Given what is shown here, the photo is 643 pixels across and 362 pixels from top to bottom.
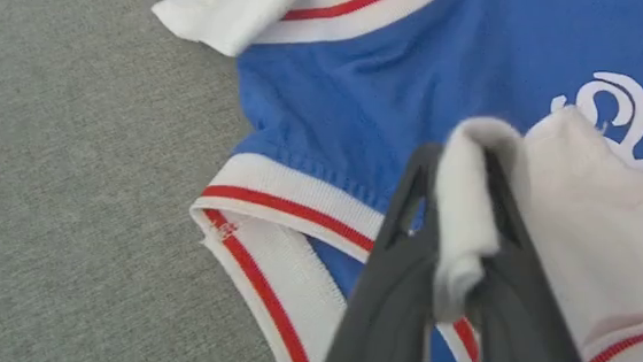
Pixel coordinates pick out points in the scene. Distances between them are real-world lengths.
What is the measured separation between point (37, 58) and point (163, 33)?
5.7cm

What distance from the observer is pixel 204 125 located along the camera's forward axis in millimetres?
252

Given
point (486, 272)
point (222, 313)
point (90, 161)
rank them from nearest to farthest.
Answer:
1. point (486, 272)
2. point (222, 313)
3. point (90, 161)

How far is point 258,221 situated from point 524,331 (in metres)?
0.159

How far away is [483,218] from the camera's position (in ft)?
0.260

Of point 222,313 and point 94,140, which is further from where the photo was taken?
point 94,140

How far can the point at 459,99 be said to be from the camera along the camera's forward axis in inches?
8.43

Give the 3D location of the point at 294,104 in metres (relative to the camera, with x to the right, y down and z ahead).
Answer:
(-0.011, -0.031, 0.244)

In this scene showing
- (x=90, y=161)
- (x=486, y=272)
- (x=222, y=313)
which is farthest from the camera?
(x=90, y=161)

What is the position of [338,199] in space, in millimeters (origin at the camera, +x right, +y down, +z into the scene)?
(6, 7, 214)

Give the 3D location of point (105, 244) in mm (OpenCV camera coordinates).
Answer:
(-75, 21, 234)

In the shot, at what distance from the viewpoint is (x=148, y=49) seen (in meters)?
0.281

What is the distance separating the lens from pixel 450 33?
23.0 cm

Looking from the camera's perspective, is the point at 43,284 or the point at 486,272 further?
the point at 43,284

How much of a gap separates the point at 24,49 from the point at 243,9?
122mm

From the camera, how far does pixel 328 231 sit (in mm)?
210

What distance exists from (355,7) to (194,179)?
0.091 metres

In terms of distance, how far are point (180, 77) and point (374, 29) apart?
0.300 ft

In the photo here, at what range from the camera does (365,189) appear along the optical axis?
0.717 feet

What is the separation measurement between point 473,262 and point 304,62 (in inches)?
7.33

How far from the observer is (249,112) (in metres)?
0.239

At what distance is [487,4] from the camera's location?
239 millimetres
